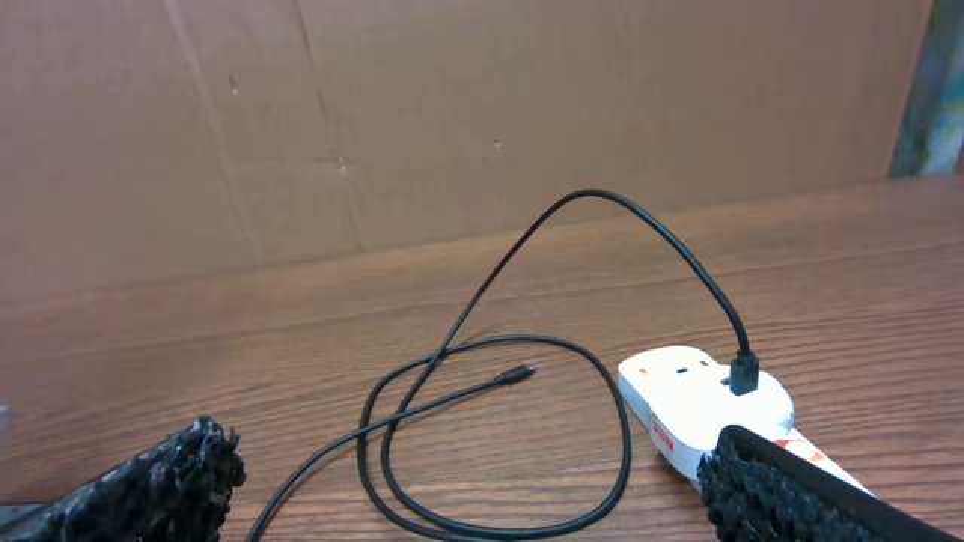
<question>how far is the socket at (x=699, y=399) away from the gripper tips
Give it in cm.</question>
<answer>About 20.6 centimeters</answer>
